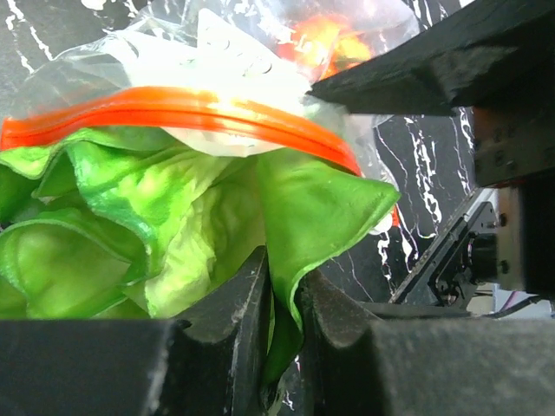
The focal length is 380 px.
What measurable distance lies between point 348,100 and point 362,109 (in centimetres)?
1.2

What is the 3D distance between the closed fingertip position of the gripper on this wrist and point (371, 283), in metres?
0.22

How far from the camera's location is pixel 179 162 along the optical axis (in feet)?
0.38

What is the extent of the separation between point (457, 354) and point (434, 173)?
1.487 feet

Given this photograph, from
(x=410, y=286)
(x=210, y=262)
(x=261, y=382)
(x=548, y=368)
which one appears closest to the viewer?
(x=548, y=368)

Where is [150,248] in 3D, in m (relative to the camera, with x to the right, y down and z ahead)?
(-0.034, 0.011, 0.101)

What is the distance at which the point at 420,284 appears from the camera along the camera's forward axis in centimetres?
40.1

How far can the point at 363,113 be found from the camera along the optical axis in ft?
0.53

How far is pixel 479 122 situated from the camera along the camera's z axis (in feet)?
0.53

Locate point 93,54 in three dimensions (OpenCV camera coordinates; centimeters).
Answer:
(-6.0, -5.0, 12.3)

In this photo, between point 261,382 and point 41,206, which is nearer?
point 261,382

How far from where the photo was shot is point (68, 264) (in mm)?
127

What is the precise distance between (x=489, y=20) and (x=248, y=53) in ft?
0.25

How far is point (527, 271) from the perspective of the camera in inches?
5.76

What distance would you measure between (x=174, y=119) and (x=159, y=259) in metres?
0.04

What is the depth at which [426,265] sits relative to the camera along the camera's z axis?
0.41m

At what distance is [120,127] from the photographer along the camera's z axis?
0.363 ft

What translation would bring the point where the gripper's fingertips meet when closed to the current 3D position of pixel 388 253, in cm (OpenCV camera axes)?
(10.9, 2.5, 22.0)

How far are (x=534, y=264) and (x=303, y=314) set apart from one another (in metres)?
0.11

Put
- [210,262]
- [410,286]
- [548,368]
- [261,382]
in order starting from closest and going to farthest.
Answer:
[548,368] < [261,382] < [210,262] < [410,286]

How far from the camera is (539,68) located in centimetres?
12.8

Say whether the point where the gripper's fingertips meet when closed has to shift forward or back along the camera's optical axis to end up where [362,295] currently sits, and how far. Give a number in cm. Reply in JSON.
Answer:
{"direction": "forward", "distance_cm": 18.9}

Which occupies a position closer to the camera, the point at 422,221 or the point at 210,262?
the point at 210,262

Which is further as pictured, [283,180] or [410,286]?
[410,286]

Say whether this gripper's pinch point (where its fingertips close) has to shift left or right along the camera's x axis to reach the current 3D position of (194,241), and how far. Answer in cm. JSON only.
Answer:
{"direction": "left", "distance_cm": 2.9}

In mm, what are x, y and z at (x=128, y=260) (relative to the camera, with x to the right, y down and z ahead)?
(-45, 16, 115)

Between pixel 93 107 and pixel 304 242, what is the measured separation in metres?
0.07
